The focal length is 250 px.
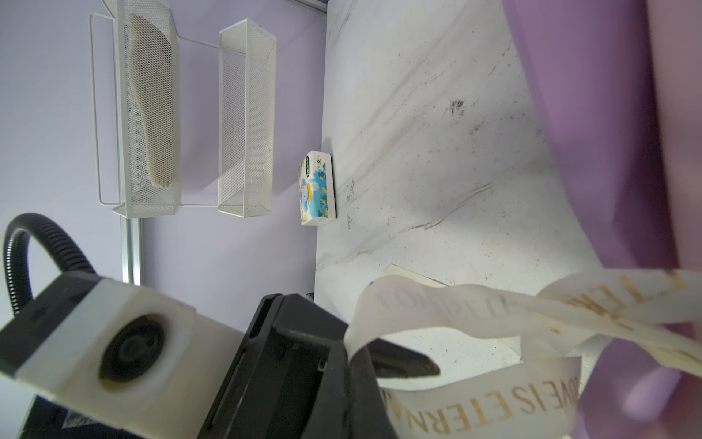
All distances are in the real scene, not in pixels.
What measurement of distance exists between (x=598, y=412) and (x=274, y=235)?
24.07 inches

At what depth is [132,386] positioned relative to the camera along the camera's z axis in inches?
3.33

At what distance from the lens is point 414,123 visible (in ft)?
1.05

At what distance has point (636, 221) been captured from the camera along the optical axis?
0.316 ft

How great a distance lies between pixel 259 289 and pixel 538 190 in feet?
2.05

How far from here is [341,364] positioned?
0.258ft

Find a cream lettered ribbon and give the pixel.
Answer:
[455,311]

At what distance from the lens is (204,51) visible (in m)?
0.52

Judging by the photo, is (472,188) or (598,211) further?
(472,188)

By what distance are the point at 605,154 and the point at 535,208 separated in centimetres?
11.0

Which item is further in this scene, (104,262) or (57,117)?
(104,262)

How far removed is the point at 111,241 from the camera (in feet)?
1.62

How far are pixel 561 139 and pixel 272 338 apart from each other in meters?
0.16

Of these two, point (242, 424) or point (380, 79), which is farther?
point (380, 79)

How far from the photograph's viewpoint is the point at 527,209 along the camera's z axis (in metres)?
0.20

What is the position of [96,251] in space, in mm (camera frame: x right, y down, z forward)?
(-495, 71, 487)

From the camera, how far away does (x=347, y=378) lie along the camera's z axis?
76mm

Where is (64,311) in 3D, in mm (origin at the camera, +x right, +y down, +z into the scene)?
(-84, 28, 74)
